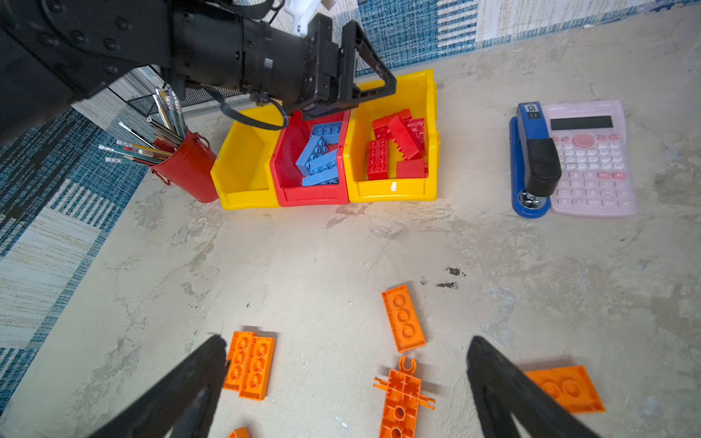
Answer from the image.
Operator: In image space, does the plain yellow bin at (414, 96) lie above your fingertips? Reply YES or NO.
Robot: YES.
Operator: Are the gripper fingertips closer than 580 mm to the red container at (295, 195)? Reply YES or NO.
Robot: YES.
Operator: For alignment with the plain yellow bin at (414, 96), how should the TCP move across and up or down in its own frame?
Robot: 112 mm right and 70 mm up, roughly.
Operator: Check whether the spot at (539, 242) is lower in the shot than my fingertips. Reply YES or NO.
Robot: NO.
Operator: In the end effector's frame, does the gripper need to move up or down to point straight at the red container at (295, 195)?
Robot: It's down in the gripper's frame.
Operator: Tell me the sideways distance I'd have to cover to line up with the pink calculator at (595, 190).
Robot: Just about 285 mm right.
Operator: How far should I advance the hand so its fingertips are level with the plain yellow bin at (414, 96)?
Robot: 361 mm forward.
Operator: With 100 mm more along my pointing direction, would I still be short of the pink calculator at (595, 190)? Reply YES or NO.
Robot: YES.
